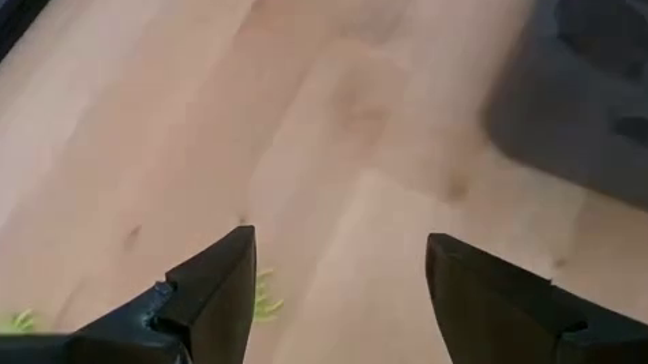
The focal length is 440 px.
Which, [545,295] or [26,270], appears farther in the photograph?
[26,270]

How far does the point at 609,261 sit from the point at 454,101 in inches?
3.80

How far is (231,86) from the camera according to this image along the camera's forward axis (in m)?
0.227

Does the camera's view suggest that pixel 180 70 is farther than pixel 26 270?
Yes

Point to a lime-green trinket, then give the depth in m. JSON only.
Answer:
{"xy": [265, 299], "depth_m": 0.192}

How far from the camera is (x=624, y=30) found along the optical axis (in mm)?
230

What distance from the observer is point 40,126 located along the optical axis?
0.729ft

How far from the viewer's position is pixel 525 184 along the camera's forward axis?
20.6cm

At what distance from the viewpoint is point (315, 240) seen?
0.657 ft

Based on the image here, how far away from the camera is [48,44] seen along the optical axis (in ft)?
0.784

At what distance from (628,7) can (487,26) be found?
7.1 cm

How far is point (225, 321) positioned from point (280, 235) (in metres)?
0.126

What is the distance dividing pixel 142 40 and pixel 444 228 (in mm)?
187

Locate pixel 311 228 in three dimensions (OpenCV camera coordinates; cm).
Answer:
(-0.6, 2.1, 20.2)

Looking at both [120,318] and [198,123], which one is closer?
[120,318]

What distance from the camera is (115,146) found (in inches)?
8.56

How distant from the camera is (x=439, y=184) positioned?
0.207 meters

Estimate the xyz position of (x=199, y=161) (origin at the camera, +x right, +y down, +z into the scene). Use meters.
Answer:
(-0.061, -0.010, 0.214)
